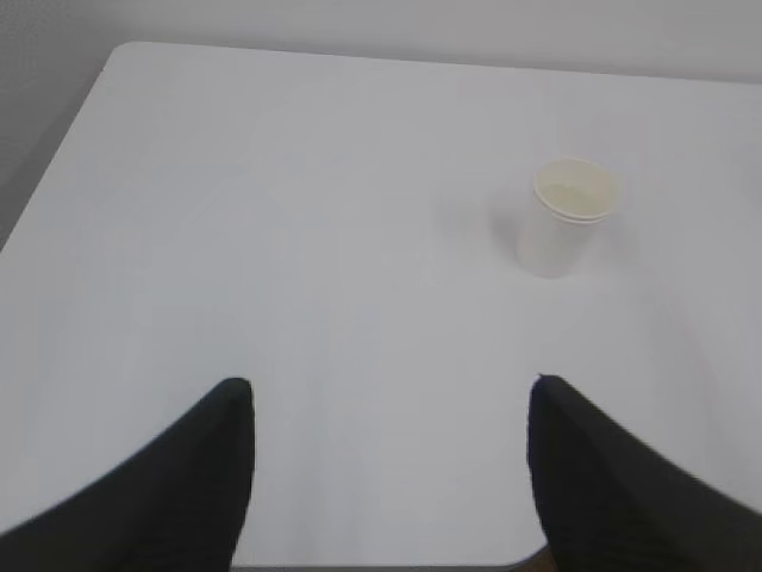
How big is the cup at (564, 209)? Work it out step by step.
True size ≈ 10.3 cm
Opposite edges: (533, 272), (588, 162)
Size in pixels = √((588 - 533)² + (272 - 162)²) = 123 px
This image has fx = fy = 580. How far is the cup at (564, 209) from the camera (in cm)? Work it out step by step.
Depth = focal length · true size / size in pixels = 580 · 10.3 / 123 = 48.6 cm
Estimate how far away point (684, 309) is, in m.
0.504
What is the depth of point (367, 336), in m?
0.460
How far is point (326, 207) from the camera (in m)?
0.554
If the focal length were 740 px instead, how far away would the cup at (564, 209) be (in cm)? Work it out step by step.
Depth = focal length · true size / size in pixels = 740 · 10.3 / 123 = 62.0 cm
